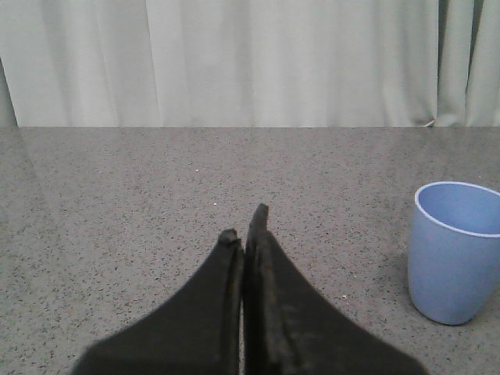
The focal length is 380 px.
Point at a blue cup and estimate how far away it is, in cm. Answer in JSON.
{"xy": [454, 254], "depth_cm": 28.6}
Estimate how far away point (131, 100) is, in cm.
74.1
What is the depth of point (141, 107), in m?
0.747
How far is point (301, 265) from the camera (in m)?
0.400
